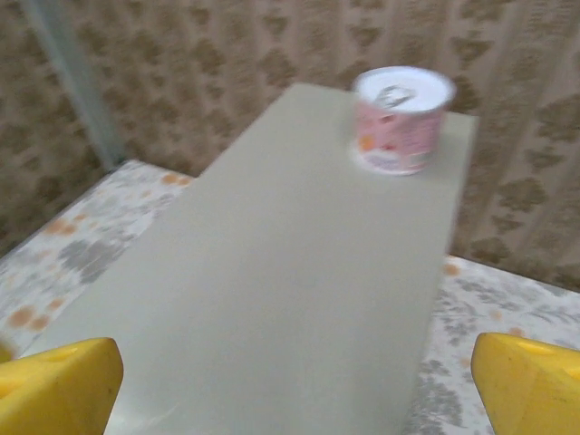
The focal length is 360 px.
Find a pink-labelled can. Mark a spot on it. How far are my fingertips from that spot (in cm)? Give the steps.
Where the fingertips would meet: at (297, 352), depth ≈ 9.3 cm
Pink-labelled can: at (401, 103), depth ≈ 26.7 cm
Ahead = object depth - fingertip depth = 26.7 - 9.3 = 17.4 cm
Right of the fingertips ≈ 8.2 cm
Down from the fingertips ≈ -12.2 cm
Straight-line distance = √(ahead² + right² + down²) = √(17.4² + 8.2² + (-12.2)²) = 22.8 cm
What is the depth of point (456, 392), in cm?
50.4
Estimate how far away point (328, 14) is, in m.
0.500
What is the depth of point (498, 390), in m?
0.083
